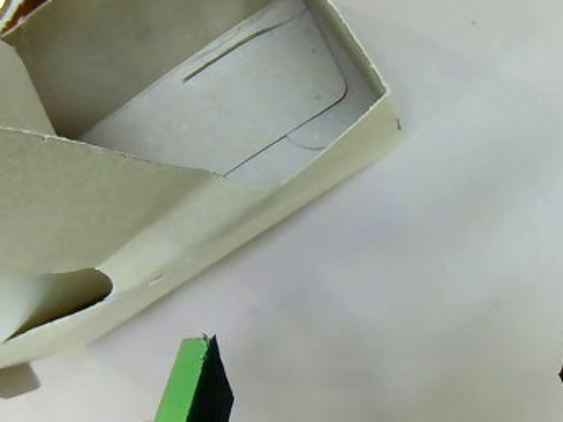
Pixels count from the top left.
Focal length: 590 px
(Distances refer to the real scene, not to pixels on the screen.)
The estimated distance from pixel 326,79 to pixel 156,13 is 75 millimeters.
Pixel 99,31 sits 209 millimeters from the camera.
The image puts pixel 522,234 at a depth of 221 millimeters.
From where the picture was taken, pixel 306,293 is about 243 millimeters away.
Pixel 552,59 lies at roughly 219 millimeters from the camera.
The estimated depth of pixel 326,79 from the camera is 243 millimeters.
